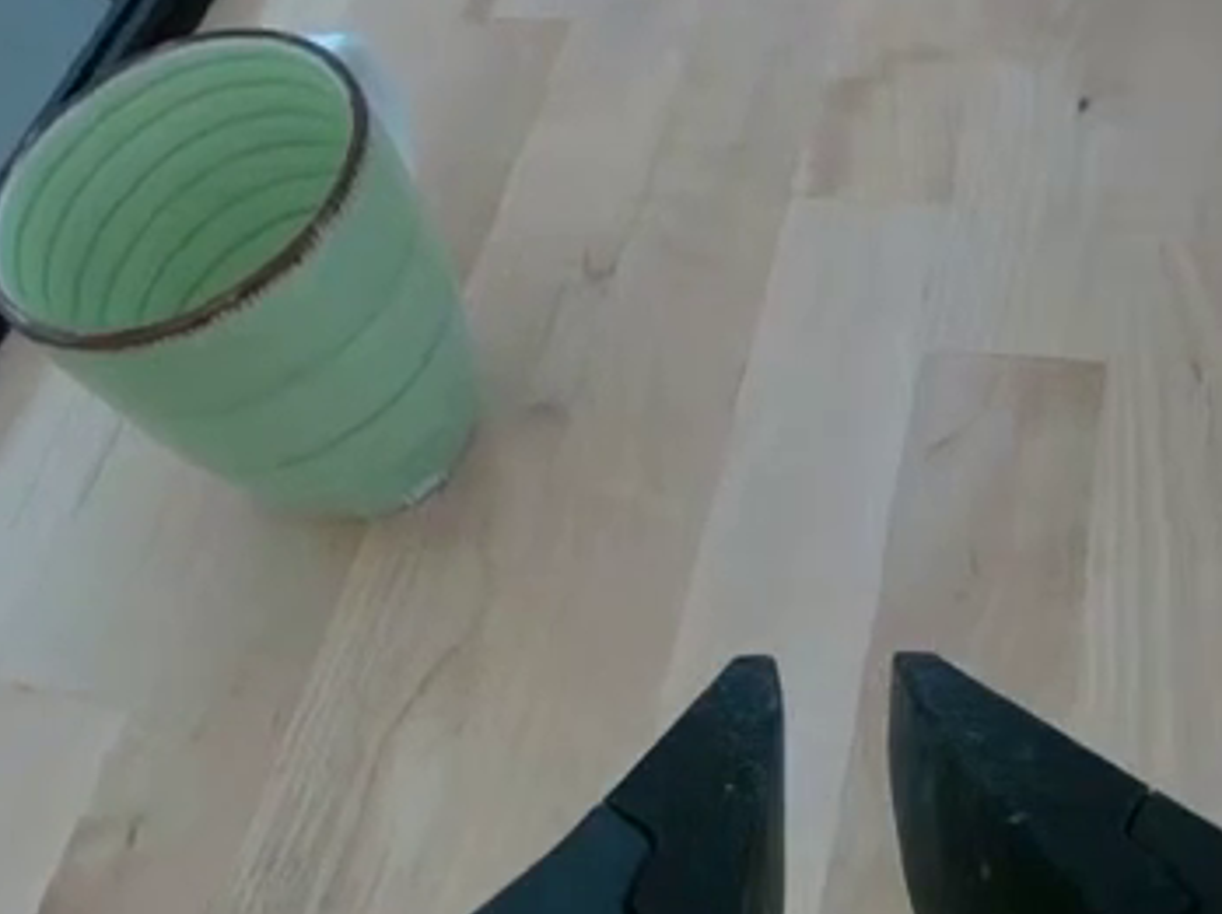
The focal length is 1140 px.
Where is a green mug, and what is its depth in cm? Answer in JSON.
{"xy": [334, 372], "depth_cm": 24.3}
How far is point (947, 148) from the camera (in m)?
0.34
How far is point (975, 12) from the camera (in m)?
0.37
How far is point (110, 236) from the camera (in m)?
0.27
